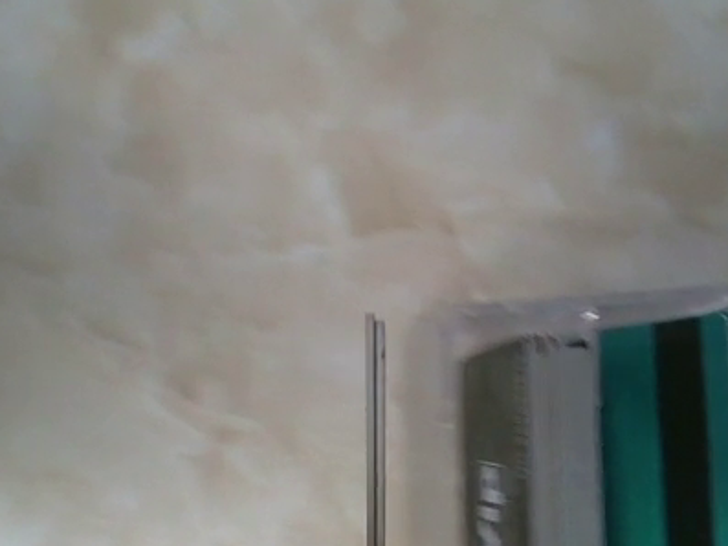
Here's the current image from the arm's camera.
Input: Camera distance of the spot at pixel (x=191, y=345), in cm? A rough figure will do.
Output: The spot at pixel (x=191, y=345) appears at a camera distance of 24 cm.
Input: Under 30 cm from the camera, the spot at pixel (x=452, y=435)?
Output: yes
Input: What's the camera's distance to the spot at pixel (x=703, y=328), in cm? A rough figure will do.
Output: The distance from the camera to the spot at pixel (x=703, y=328) is 15 cm.
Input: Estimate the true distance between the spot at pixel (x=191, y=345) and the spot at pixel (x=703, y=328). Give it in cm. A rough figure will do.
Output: The distance from the spot at pixel (x=191, y=345) to the spot at pixel (x=703, y=328) is 15 cm.
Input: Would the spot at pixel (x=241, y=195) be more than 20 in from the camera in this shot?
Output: no
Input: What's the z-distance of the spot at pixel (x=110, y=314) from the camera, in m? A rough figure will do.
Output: The spot at pixel (x=110, y=314) has a depth from the camera of 0.25 m.
